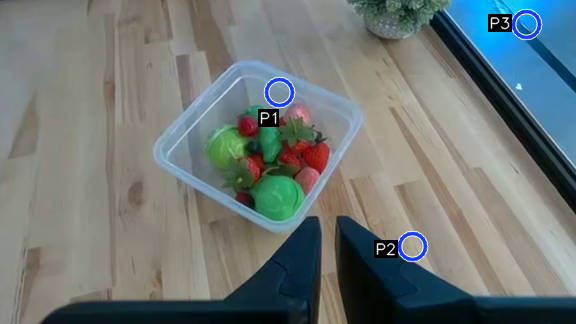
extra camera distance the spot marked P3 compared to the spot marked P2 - 1628 mm
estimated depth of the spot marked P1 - 422 mm
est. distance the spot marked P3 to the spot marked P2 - 2270 mm
